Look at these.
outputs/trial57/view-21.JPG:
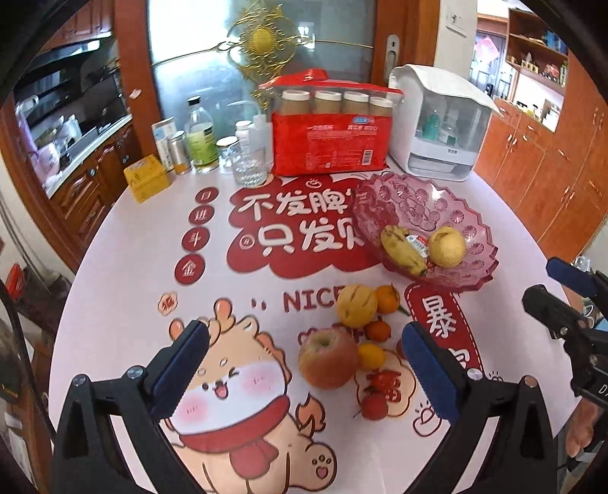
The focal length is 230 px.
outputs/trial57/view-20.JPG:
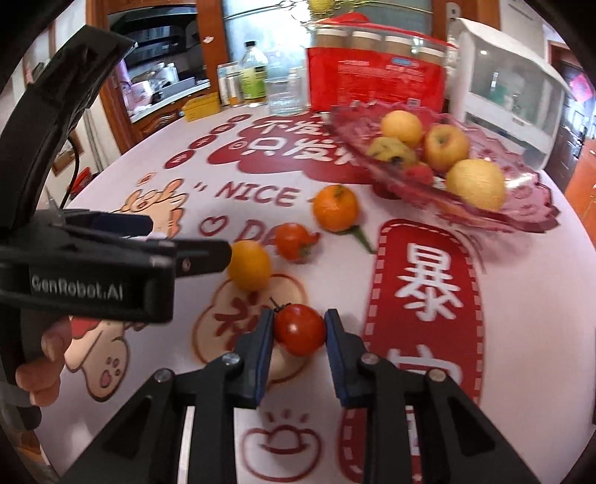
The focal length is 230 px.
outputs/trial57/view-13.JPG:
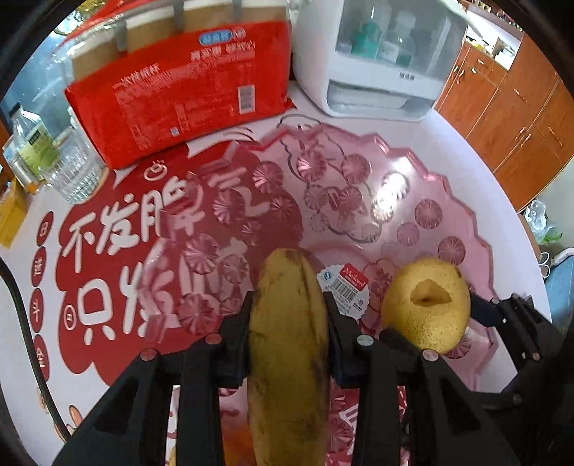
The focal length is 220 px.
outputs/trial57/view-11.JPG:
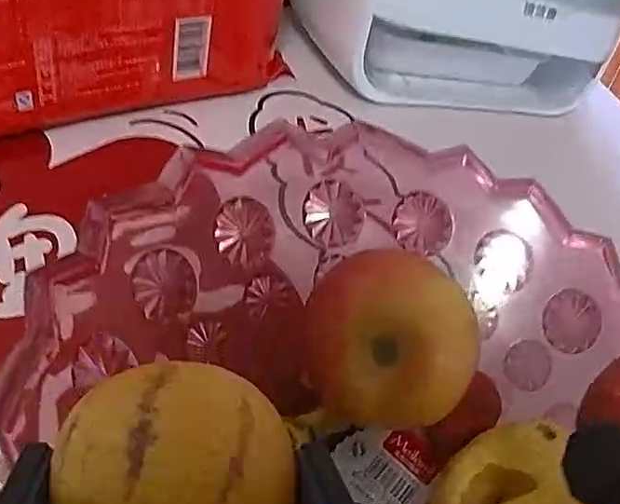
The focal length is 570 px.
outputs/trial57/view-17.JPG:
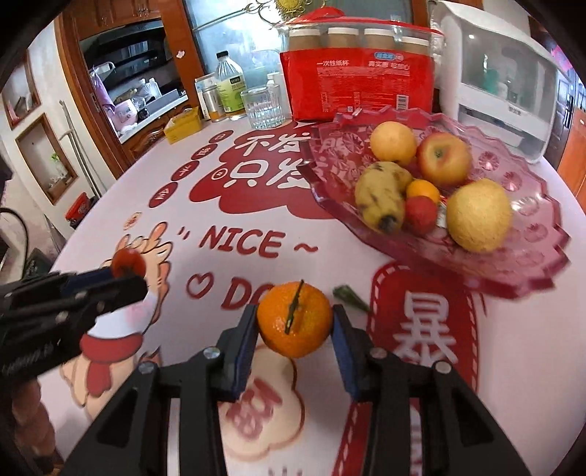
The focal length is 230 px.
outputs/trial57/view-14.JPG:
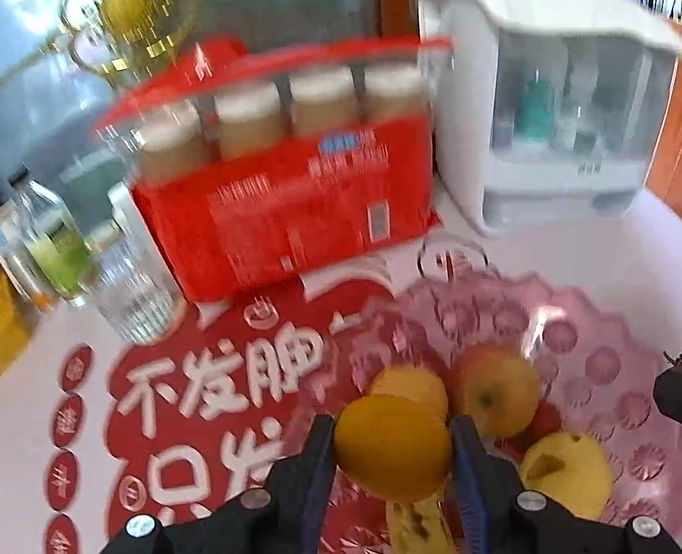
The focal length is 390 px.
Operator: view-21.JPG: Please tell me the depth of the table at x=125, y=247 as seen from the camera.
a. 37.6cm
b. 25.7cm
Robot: a. 37.6cm
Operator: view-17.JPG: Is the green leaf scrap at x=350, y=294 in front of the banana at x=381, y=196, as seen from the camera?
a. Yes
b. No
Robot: b. No
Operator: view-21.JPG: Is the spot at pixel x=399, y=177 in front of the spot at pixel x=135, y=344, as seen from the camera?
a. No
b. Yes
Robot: a. No
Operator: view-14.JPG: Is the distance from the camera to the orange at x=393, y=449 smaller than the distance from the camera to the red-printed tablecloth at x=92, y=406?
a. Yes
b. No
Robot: a. Yes
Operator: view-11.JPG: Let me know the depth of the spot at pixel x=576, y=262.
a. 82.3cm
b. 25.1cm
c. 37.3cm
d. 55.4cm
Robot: b. 25.1cm
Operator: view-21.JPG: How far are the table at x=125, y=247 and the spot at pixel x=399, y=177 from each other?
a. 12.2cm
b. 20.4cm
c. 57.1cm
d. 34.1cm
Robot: c. 57.1cm
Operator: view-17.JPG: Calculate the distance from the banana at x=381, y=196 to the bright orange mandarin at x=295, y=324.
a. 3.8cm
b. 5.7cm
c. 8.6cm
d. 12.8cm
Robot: c. 8.6cm
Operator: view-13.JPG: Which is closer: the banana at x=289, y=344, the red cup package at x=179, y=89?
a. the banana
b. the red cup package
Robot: a. the banana
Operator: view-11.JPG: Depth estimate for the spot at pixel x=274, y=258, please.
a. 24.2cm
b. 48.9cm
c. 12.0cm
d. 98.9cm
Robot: a. 24.2cm
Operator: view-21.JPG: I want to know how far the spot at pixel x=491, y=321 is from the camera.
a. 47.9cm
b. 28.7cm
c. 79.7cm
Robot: b. 28.7cm
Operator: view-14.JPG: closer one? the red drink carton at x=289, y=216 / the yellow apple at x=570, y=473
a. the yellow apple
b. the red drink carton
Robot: a. the yellow apple
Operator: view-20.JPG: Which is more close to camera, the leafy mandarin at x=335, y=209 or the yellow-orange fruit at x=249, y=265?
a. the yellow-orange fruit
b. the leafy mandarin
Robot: a. the yellow-orange fruit
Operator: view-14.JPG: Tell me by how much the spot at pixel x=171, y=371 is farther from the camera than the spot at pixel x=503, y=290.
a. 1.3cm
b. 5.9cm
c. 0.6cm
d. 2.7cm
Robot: b. 5.9cm
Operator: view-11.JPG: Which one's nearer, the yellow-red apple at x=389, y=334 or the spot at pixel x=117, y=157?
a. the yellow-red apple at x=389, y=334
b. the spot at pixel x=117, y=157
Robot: a. the yellow-red apple at x=389, y=334
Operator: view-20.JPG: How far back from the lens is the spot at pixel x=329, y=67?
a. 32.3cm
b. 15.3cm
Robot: a. 32.3cm
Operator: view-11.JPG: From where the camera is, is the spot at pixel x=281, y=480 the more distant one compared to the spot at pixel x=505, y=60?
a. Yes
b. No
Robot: b. No
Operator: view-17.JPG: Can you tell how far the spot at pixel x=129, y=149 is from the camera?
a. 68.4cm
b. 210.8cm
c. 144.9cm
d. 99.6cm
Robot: d. 99.6cm
